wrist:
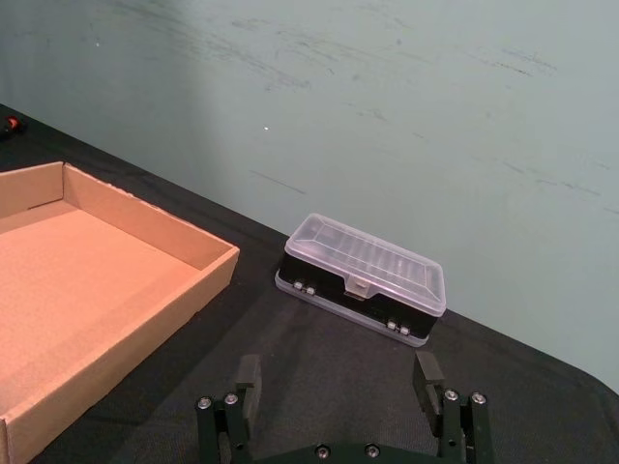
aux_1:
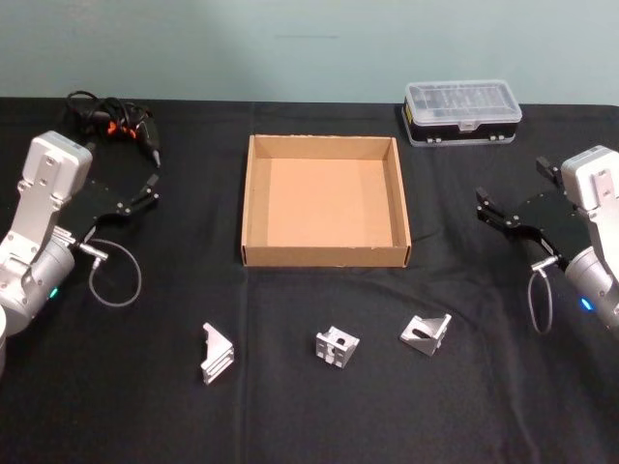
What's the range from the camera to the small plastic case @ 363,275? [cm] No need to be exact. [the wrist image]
Somewhere near 35 cm.
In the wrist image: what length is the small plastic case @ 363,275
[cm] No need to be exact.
Estimated 15 cm.
